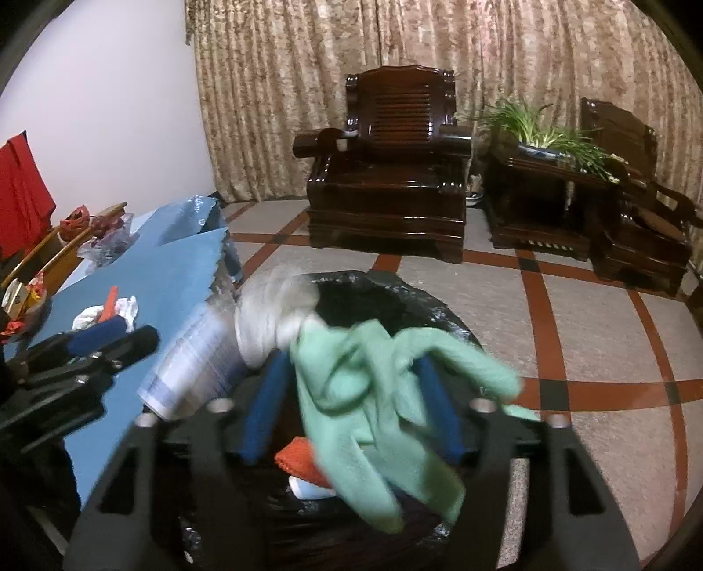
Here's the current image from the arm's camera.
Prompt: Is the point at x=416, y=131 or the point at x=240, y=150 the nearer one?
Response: The point at x=416, y=131

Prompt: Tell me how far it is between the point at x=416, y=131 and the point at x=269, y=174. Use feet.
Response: About 4.5 ft

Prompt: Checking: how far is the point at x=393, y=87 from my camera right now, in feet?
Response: About 4.4 ft

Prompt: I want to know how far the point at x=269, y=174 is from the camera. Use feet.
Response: About 7.1 ft

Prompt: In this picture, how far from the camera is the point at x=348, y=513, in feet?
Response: About 0.9 ft

